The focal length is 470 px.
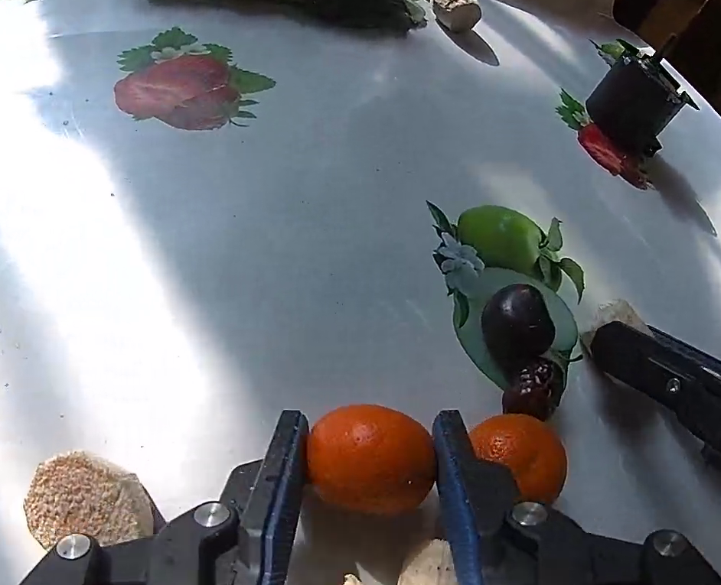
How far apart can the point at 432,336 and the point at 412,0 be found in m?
0.276

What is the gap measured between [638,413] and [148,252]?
0.647 ft

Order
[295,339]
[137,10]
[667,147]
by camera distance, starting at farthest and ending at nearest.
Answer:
[667,147]
[137,10]
[295,339]

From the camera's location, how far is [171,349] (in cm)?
12.9

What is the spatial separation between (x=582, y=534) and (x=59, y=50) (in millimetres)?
280

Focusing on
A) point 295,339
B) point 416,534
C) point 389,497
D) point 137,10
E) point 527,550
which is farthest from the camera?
point 137,10

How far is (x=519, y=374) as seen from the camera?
0.486 ft

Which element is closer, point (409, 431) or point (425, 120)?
point (409, 431)

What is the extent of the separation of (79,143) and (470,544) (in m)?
0.187

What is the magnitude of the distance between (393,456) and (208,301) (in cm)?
7.5

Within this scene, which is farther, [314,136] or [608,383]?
[314,136]

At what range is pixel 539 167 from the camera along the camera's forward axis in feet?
0.762

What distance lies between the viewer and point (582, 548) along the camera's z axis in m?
0.063

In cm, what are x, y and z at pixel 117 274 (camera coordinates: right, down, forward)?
(-7.7, -0.6, 13.5)

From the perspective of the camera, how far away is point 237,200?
0.163 meters

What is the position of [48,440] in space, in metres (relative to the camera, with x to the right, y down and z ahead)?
(-0.086, 0.040, 0.104)

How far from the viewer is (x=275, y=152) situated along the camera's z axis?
0.593 feet

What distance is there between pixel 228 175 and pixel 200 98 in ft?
0.164

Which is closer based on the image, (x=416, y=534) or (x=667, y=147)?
(x=416, y=534)

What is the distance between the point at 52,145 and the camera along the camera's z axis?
0.152 m

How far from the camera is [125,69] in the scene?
0.185 m

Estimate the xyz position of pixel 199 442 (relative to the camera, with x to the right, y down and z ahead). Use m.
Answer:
(-0.044, 0.041, 0.118)

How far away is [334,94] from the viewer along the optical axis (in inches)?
8.35
